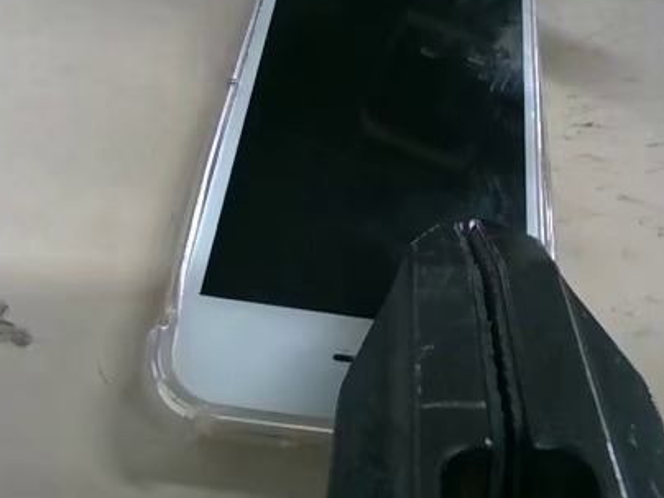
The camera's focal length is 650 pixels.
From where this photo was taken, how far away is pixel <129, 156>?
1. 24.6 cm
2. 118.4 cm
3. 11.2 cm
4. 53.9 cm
3. 11.2 cm
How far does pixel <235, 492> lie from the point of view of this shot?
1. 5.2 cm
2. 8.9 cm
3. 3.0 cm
2. 8.9 cm
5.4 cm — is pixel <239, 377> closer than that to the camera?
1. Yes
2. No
2. No
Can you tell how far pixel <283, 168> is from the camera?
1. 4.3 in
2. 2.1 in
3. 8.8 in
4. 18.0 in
1. 4.3 in
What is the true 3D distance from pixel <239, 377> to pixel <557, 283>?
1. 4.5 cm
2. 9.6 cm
1. 4.5 cm
